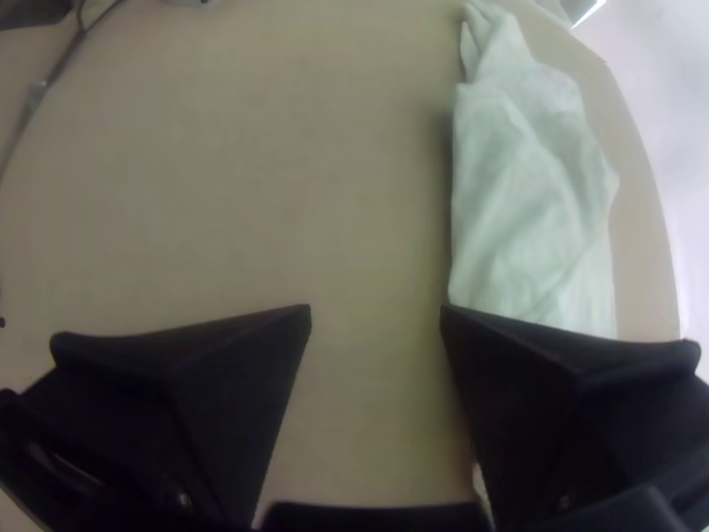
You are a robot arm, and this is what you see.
- How far from the camera would you say the point at [380, 304] is? No need to be exact.
- 8in
- Is the point at [218, 152] or the point at [653, 107] the nearer one?
- the point at [218, 152]
- Next: the point at [470, 465] or the point at [101, 223], which is closer to the camera?
- the point at [101, 223]
- Distance of the point at [654, 335] from the lens? No need to be exact.
- 11in
- How much distance separates the camera from the point at [267, 281]? No need to be exact.
- 7in
- Checking: how far is the point at [653, 107] from the point at [218, 152]? No need to be exact.
- 32in
- What's the straight distance from the point at [654, 335] over to the point at [470, 465]? No need to be exact.
- 12in
